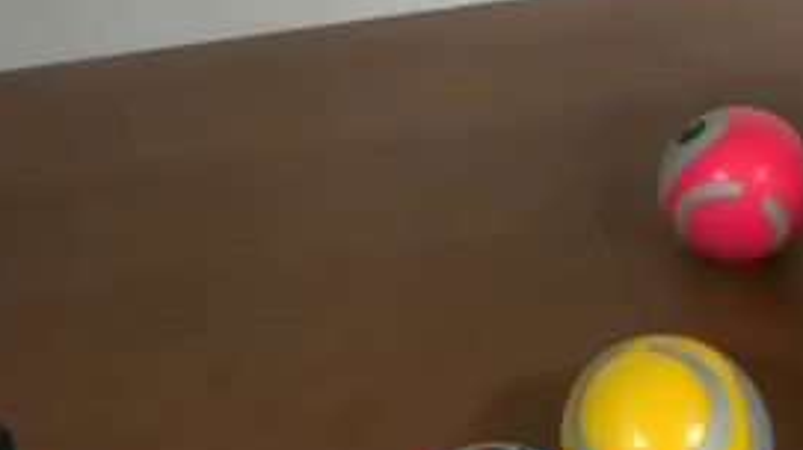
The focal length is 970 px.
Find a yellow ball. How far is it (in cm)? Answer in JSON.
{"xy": [665, 412], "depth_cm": 25.0}
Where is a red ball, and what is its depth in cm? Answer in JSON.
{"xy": [739, 170], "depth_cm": 34.9}
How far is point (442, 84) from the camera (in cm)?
53.7
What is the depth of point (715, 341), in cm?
34.2
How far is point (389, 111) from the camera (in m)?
0.518
